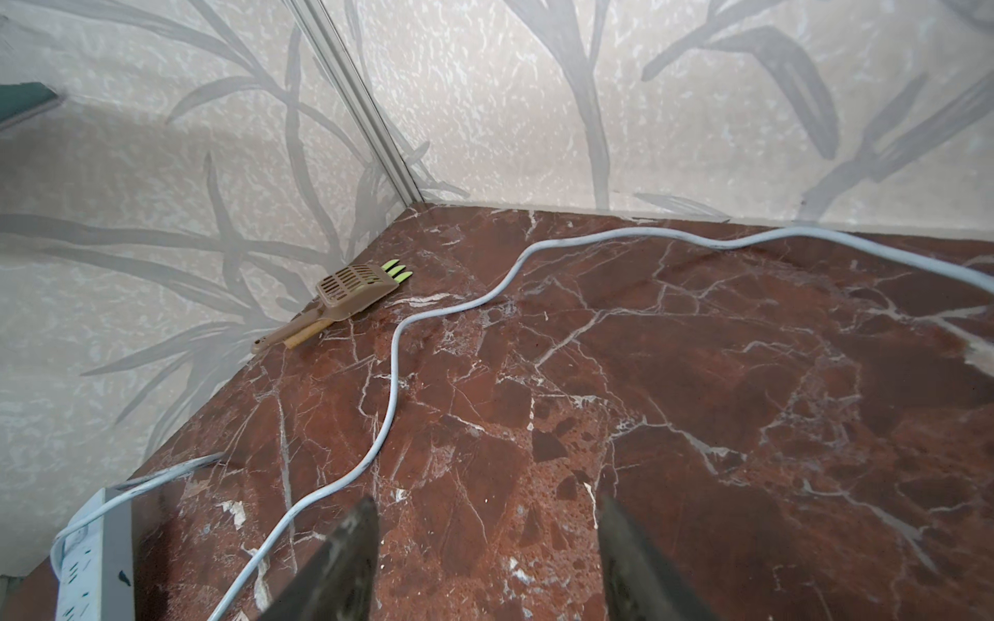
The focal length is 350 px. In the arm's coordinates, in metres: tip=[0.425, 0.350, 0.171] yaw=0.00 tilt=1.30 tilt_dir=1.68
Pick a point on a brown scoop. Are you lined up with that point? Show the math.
Brown scoop: pixel (343, 301)
Going straight down, the gripper lands at: (592, 618)
Offset right in the image ≈ -0.248 m
Offset up in the image ≈ 0.303 m
Image right, in the arm's axes = (cos(yaw), sin(yaw)) = (cos(0.00), sin(0.00)) = (1.000, 0.000)
Image up, in the arm's axes = (-sin(yaw), cos(yaw)) = (0.000, 1.000)
Move = offset right * image right + offset up * image up = -0.248 * (1.000, 0.000) + 0.303 * (0.000, 1.000) = (-0.248, 0.303) m
Target = tip + move = (0.425, 0.350) + (-0.248, 0.303) = (0.177, 0.653) m
Length of the move = sqrt((-0.248)^2 + 0.303^2) = 0.392 m
Lined up (within 0.02 m)? 0.392 >= 0.02, so no
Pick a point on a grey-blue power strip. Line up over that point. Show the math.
Grey-blue power strip: pixel (90, 554)
Going straight down, the gripper lands at: (592, 618)
Offset right in the image ≈ -0.431 m
Offset up in the image ≈ 0.052 m
Image right, in the arm's axes = (cos(yaw), sin(yaw)) = (cos(0.00), sin(0.00)) = (1.000, 0.000)
Image up, in the arm's axes = (-sin(yaw), cos(yaw)) = (0.000, 1.000)
Move = offset right * image right + offset up * image up = -0.431 * (1.000, 0.000) + 0.052 * (0.000, 1.000) = (-0.431, 0.052) m
Target = tip + move = (0.425, 0.350) + (-0.431, 0.052) = (-0.006, 0.402) m
Length of the move = sqrt((-0.431)^2 + 0.052^2) = 0.434 m
Lined up before the move (within 0.02 m)? 0.434 >= 0.02, so no
